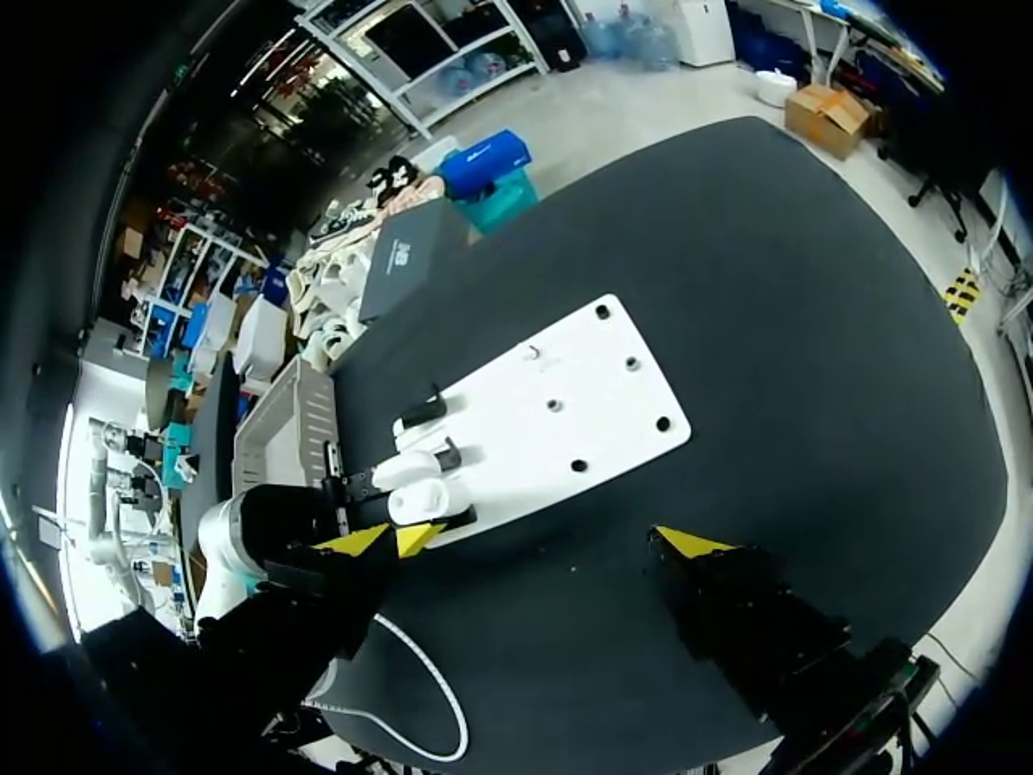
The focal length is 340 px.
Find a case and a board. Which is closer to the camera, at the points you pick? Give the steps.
Case: pixel (414, 486), depth ≈ 19.5 cm
Board: pixel (567, 402), depth ≈ 31.0 cm
Depths: 19.5 < 31.0
Answer: case
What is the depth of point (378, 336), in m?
0.474
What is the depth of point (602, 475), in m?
0.282
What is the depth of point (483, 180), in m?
1.090
